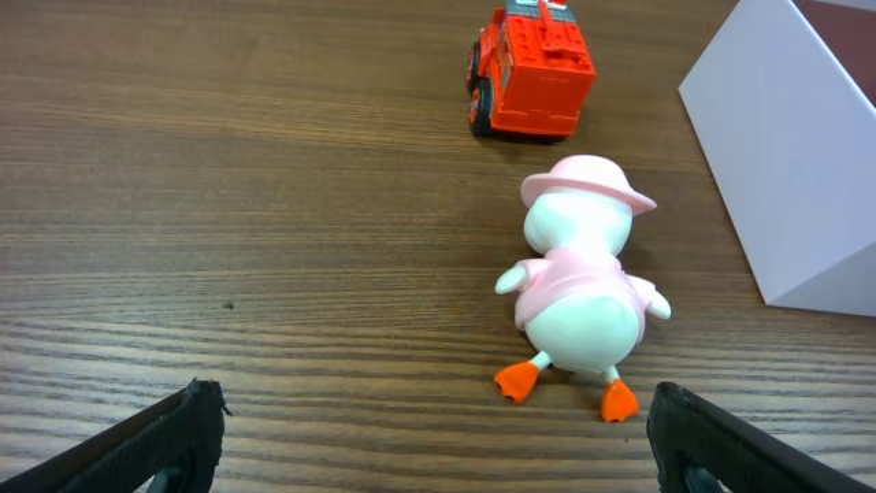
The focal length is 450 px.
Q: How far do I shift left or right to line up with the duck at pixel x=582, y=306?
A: right 2.3 inches
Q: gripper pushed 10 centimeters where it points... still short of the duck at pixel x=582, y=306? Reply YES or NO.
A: NO
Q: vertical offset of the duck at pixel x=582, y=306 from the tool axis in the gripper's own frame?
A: down 1.1 inches
